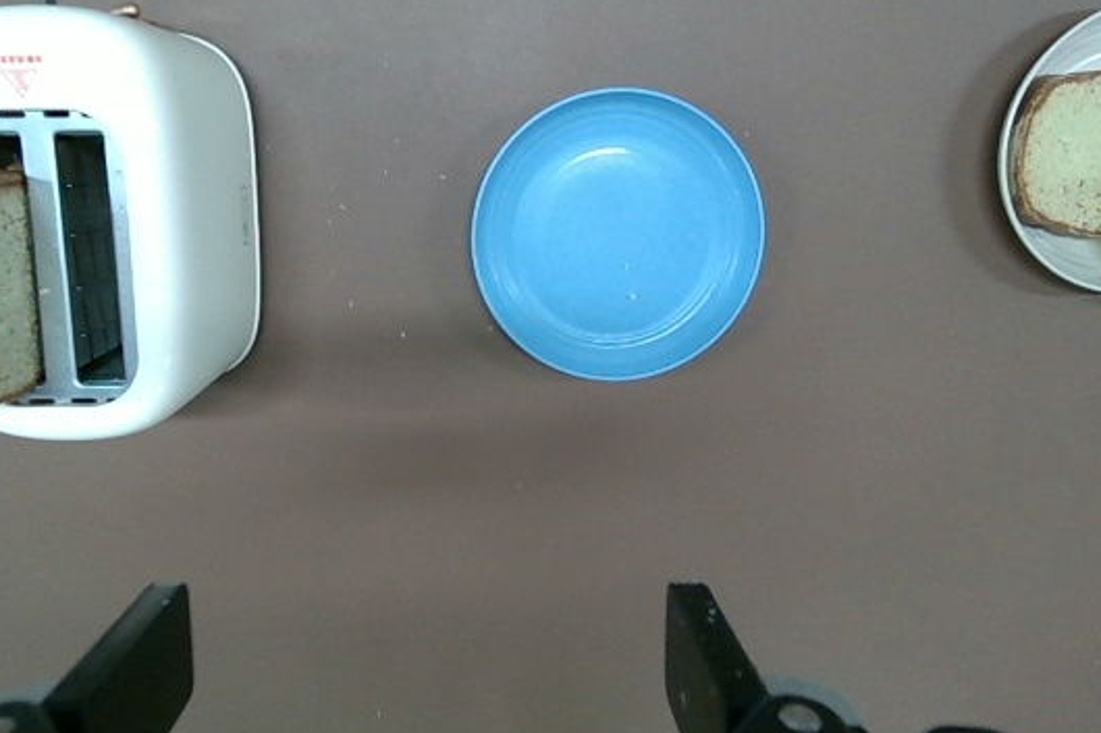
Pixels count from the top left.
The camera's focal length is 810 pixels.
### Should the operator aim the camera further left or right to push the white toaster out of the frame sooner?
right

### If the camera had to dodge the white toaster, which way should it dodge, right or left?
right

